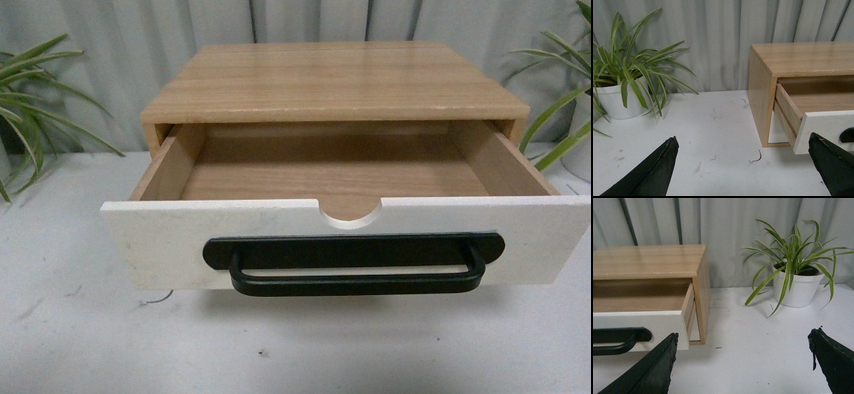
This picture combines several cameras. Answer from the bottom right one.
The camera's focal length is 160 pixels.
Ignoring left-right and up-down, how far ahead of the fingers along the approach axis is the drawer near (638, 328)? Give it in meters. Roughly 0.108 meters
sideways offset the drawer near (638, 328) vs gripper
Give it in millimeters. 135 millimeters to the left
